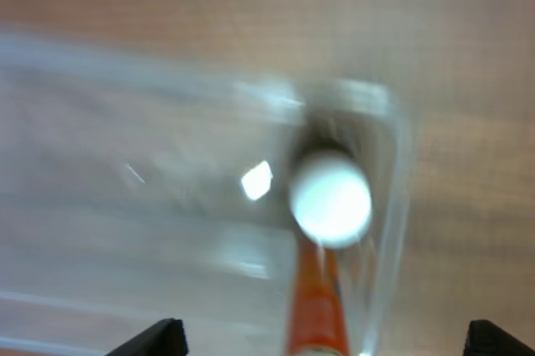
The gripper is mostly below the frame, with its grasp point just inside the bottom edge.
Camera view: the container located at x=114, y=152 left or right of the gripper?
Left
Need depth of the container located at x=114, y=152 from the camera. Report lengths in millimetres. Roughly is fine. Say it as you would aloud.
Two hundred fifty-three millimetres
